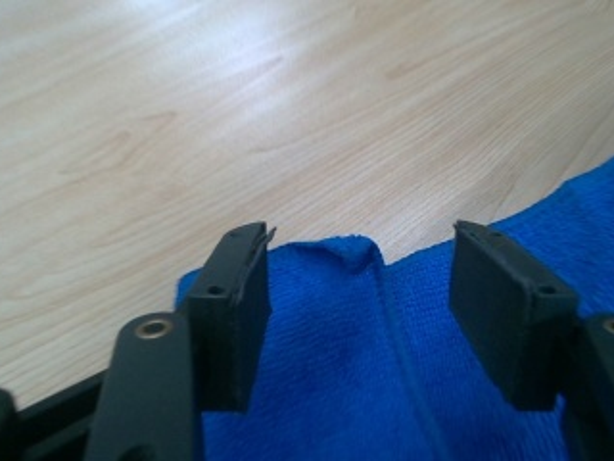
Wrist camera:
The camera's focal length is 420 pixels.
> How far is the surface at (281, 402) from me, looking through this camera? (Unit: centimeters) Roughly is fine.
13
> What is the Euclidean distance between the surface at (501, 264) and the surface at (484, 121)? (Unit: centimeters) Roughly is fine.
16
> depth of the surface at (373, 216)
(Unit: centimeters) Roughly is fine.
18
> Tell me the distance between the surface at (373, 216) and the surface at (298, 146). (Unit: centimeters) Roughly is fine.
5
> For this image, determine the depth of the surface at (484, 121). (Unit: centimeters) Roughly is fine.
22
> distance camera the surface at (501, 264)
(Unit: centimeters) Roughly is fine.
8
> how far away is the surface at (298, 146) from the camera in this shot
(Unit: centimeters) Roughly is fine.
21
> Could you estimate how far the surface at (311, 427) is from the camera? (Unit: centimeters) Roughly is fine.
13
